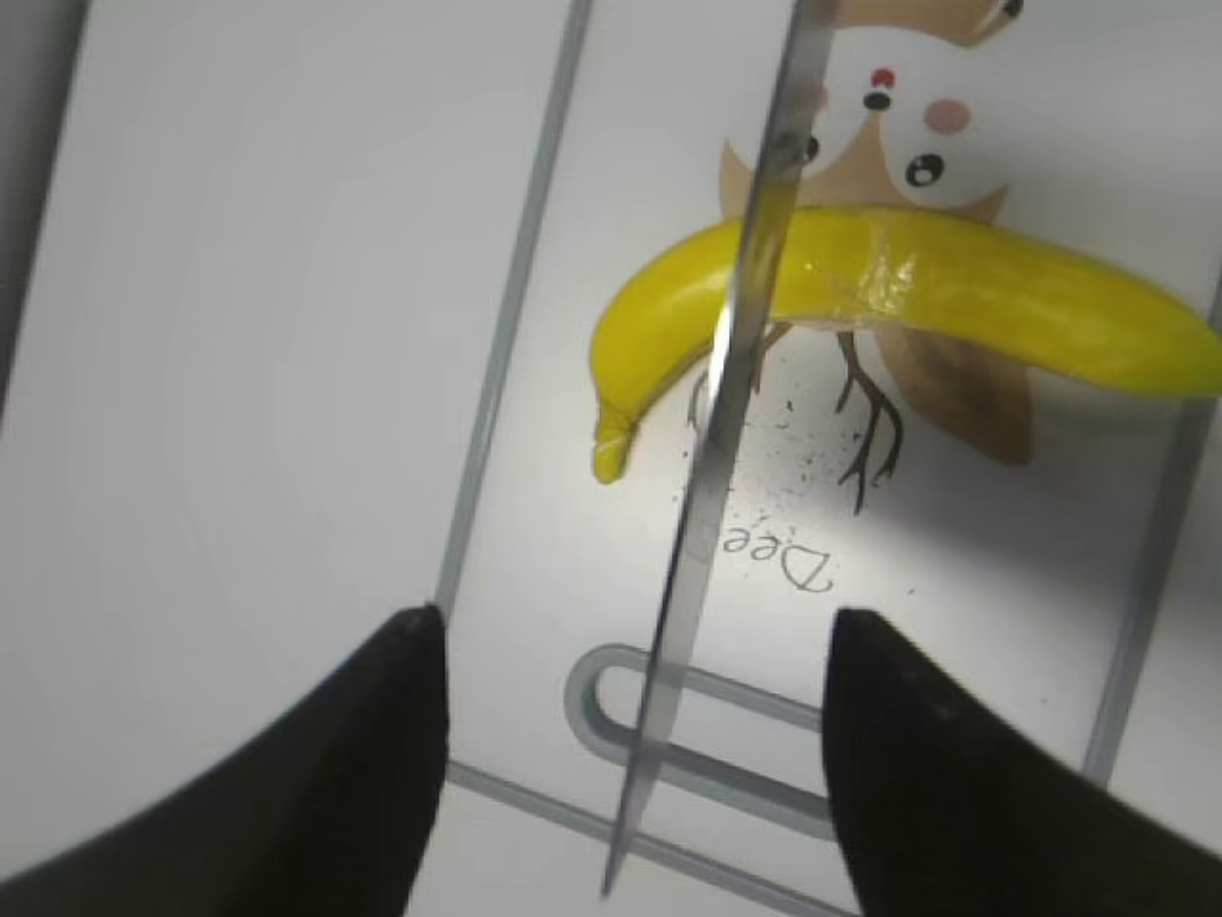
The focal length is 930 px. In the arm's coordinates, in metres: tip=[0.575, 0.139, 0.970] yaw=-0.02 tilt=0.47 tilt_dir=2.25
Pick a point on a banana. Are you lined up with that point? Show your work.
Banana: at (1041, 304)
Spot straight below the gripper: (811, 529)
Error right in the image ≈ 0.064 m
Error up in the image ≈ 0.066 m
Image right, in the arm's axes = (cos(yaw), sin(yaw)) = (cos(-0.02), sin(-0.02)) = (1.000, -0.020)
Image up, in the arm's axes = (-sin(yaw), cos(yaw)) = (0.020, 1.000)
Move = error right × image right + error up × image up = 0.064 × (1.000, -0.020) + 0.066 × (0.020, 1.000) = (0.065, 0.065) m
New position = tip + move = (0.575, 0.139) + (0.065, 0.065) = (0.640, 0.204) m
Distance to move = √(0.065² + 0.065²) = 0.092 m
Lined up (within 0.02 m)? 0.092 ≥ 0.02, so no
